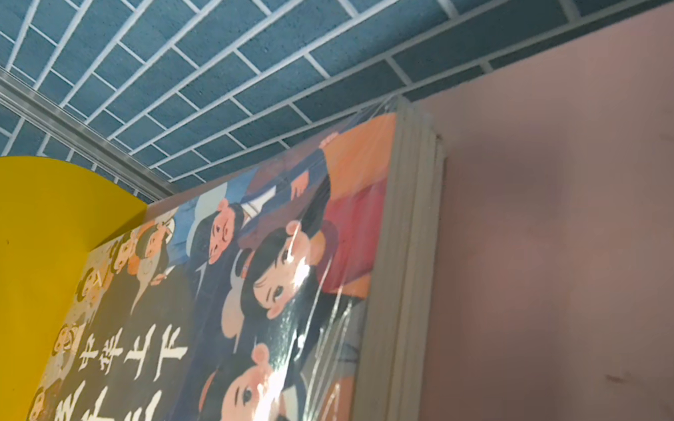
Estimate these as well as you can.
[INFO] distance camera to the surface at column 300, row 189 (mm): 152
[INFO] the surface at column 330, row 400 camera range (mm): 101
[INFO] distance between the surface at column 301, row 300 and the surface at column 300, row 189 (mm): 40
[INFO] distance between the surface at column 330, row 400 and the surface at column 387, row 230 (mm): 43
